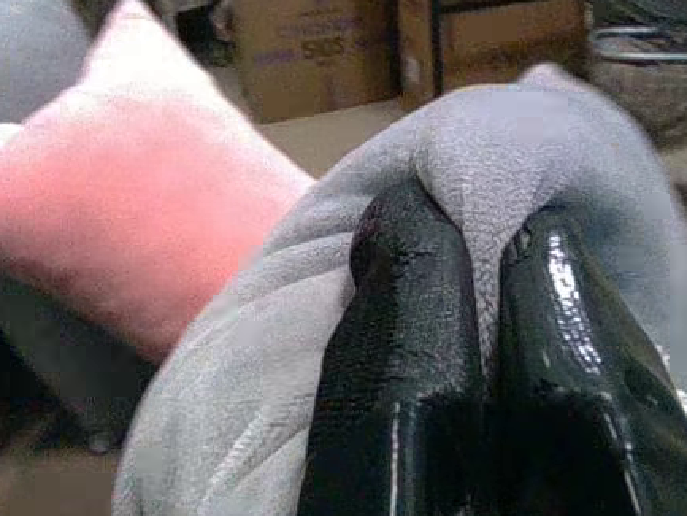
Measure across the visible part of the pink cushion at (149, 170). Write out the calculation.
Physical size ≈ 23.7 cm
Opposite edges: (33, 284), (224, 98)
Size in pixels = √((224 - 33)² + (284 - 98)²) = 267 px
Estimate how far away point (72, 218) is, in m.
0.474
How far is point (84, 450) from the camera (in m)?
0.594
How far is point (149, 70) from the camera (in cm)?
58.5
